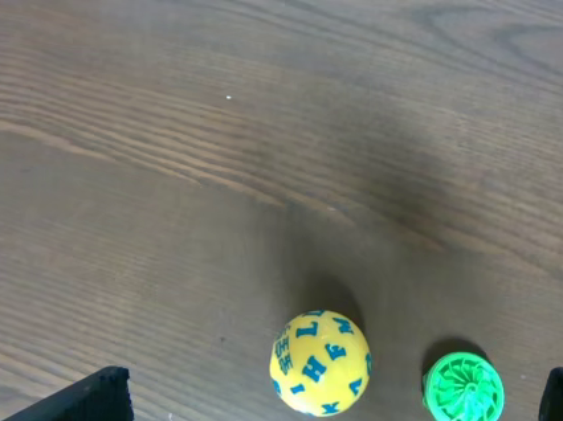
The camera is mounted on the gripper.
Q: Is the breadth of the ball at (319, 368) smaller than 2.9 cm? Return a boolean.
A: false
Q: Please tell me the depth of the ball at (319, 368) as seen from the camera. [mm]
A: 250 mm or so.
